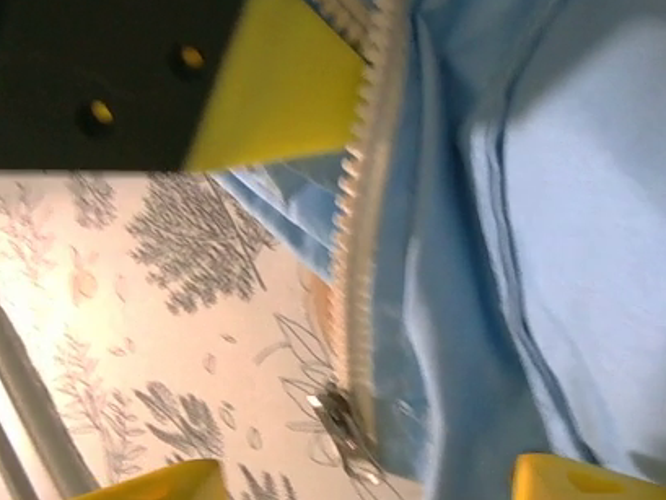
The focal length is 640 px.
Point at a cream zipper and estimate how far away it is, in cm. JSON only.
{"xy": [380, 46], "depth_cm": 11.4}
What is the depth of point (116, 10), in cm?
9.2
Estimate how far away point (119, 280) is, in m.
0.197
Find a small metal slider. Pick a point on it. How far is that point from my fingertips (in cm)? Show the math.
Where the fingertips would meet: pixel (372, 487), depth ≈ 9.3 cm
Small metal slider: pixel (333, 407), depth ≈ 16.3 cm
Ahead = object depth - fingertip depth = 16.3 - 9.3 = 7.0 cm
Right of the fingertips ≈ -0.9 cm
Down from the fingertips ≈ 0.6 cm
Straight-line distance = sqrt(ahead^2 + right^2 + down^2) = sqrt(7.0^2 + (-0.9)^2 + 0.6^2) = 7.1 cm
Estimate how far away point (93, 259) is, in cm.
20.1
